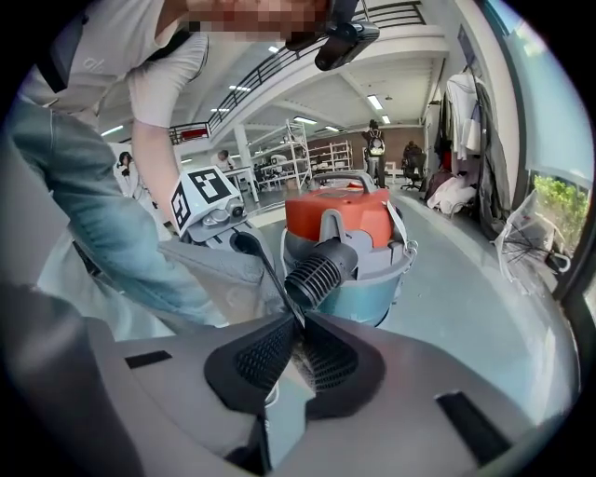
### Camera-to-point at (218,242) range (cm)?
17.7 centimeters

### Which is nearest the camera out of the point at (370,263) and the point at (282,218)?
The point at (370,263)

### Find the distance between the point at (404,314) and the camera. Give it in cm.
42.5 centimeters

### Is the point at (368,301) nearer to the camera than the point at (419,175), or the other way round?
The point at (368,301)

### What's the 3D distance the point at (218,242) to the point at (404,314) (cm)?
63.7 centimeters

